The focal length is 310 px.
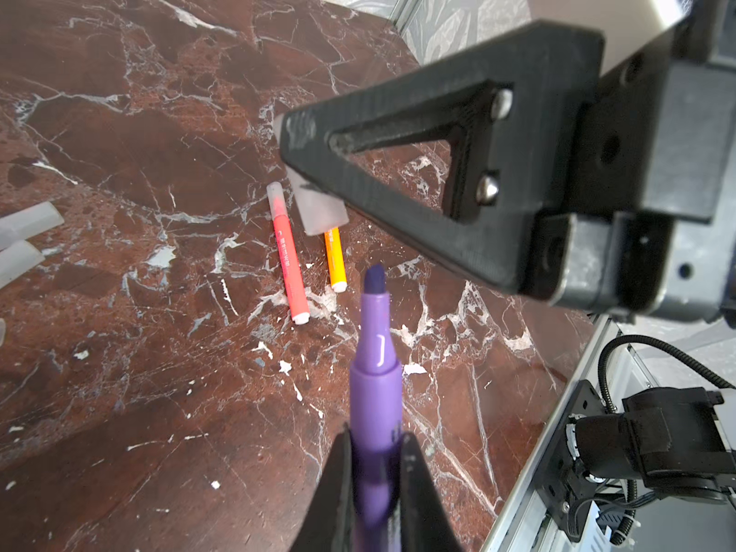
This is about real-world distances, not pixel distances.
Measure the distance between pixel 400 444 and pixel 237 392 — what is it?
19.1cm

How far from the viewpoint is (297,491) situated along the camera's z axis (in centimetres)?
22.6

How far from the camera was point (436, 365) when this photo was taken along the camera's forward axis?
33.5 cm

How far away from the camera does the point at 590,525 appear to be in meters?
0.343

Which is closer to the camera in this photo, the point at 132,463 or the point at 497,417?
the point at 132,463

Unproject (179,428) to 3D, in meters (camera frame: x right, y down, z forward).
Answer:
(-0.124, 0.094, 0.209)

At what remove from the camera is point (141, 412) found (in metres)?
0.203

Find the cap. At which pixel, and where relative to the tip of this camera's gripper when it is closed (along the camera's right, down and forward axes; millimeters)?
(320, 210), offset (-18, -71, 8)

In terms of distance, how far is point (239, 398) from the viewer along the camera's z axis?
23.3cm

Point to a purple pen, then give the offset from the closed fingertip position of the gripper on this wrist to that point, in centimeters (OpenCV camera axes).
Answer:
(375, 382), offset (0.0, -2.6, -1.7)

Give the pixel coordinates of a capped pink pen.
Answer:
(289, 268)

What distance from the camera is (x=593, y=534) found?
339 mm

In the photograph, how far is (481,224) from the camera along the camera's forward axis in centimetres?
8.3

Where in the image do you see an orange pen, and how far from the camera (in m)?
(336, 260), 0.311 m

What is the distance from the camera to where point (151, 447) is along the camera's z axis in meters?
0.199

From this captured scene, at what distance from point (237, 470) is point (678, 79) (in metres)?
0.268

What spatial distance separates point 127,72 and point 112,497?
12.96 inches

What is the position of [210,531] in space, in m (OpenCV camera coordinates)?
(-0.097, 0.148, 0.196)

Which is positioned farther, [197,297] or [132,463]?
[197,297]

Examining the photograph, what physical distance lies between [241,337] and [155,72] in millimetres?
266

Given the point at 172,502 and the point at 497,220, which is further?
the point at 172,502
